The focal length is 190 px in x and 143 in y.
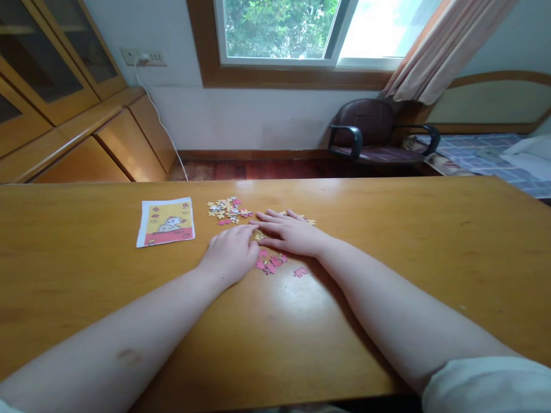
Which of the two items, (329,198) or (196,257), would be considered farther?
(329,198)

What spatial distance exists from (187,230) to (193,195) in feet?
0.43

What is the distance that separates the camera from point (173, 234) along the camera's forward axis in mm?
356

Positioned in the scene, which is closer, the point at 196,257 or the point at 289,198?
the point at 196,257

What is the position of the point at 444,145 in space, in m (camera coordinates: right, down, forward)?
(1.213, -0.594, 1.497)

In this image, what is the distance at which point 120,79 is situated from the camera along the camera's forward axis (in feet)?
3.69

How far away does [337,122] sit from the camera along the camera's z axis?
1.49 m

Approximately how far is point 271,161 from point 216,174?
1.872ft

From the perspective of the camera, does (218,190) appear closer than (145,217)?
No

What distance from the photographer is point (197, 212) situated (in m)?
0.40

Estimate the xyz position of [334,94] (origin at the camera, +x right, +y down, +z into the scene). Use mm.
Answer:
(435, -1118, 1443)

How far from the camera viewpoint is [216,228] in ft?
1.24

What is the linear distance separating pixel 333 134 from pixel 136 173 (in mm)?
1426

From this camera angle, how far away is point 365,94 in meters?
1.46

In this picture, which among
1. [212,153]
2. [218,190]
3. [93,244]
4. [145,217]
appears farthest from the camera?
[212,153]

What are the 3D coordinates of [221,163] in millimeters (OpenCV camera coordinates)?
(-508, -532, 1693)

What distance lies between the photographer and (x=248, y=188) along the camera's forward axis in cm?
48.8

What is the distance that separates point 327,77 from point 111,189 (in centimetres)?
162.0

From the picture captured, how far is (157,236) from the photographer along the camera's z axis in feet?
1.14

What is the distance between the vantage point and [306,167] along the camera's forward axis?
5.892 feet

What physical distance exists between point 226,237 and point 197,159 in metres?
1.68

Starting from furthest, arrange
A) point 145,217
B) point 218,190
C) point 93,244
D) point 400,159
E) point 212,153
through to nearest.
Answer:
1. point 212,153
2. point 400,159
3. point 218,190
4. point 145,217
5. point 93,244

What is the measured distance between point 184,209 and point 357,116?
63.96 inches
